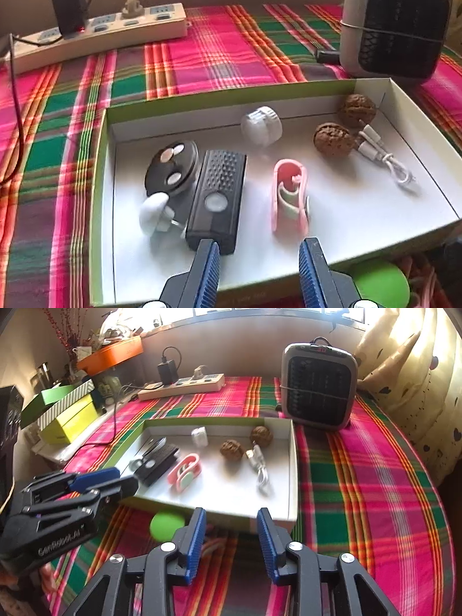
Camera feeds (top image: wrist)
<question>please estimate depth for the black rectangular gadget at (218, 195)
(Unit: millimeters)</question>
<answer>175 mm.</answer>
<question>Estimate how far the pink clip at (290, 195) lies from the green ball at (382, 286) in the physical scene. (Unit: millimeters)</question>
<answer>77 mm.</answer>
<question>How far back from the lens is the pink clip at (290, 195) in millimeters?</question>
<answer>189 mm.</answer>
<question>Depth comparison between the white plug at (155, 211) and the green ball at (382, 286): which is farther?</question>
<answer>The white plug.</answer>
